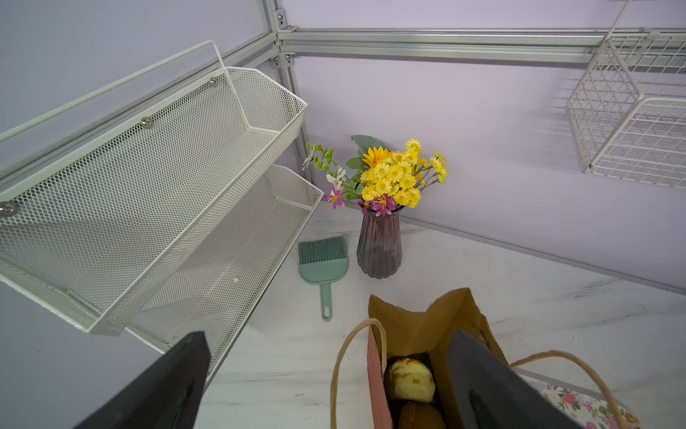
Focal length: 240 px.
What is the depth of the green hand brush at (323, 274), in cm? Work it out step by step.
True span ≈ 18.7 cm
Opposite edges: (323, 239), (324, 320)
Span in the image = √((324 − 323)² + (320 − 239)²) = 81 px
Distance = focal length × true span ÷ span in the image = 240 × 18.7 ÷ 81 = 55.4 cm
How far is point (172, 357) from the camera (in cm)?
7.8
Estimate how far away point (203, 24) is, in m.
0.360
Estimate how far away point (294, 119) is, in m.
0.326
